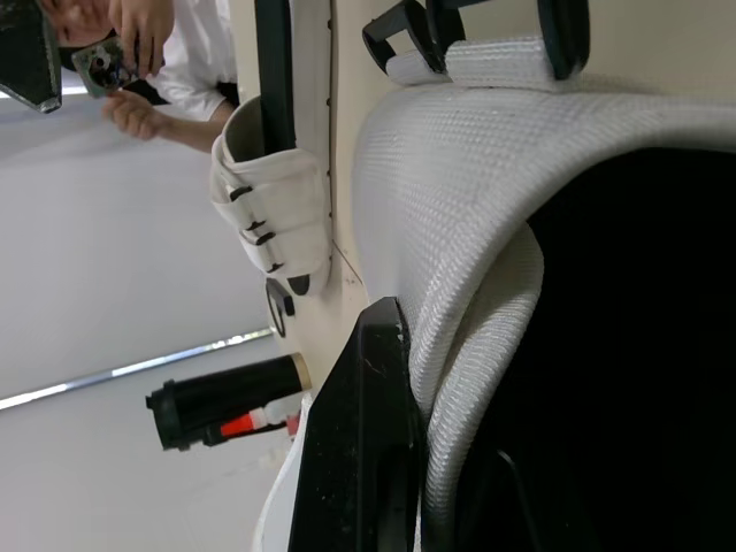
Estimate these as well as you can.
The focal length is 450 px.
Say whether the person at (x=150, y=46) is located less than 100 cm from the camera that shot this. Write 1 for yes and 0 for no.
1

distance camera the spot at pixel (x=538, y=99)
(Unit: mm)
64 mm

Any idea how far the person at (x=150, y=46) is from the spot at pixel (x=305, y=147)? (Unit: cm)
46.2 cm

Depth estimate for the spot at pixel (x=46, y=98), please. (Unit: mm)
133 mm

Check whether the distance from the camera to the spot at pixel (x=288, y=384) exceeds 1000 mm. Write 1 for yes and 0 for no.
0

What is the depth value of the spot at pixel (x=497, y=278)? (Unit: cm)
6.1 cm

